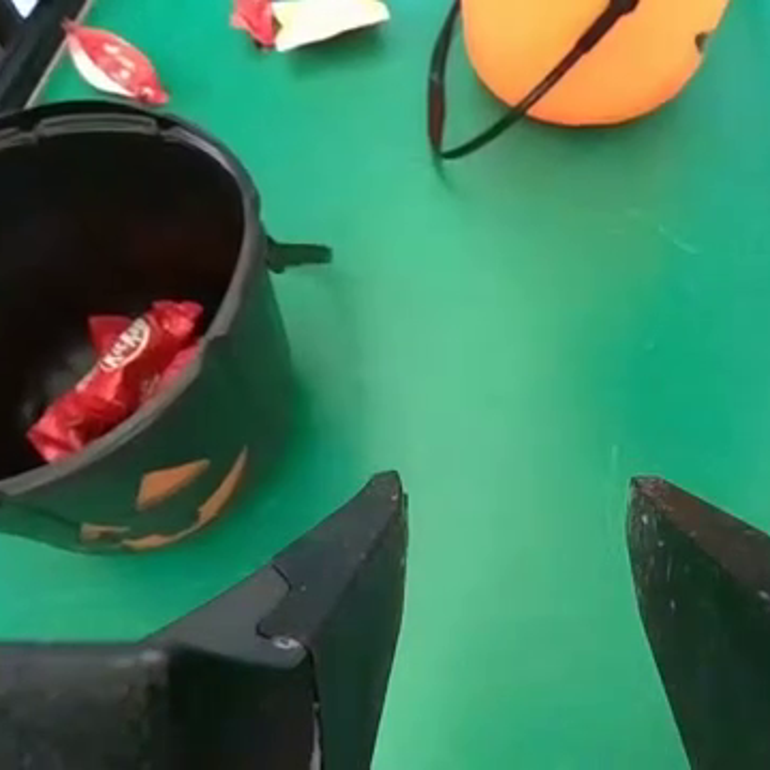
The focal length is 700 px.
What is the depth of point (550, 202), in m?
0.42
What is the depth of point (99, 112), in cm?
29.2
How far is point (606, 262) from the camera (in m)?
0.40
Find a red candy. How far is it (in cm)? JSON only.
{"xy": [148, 345], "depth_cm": 34.7}
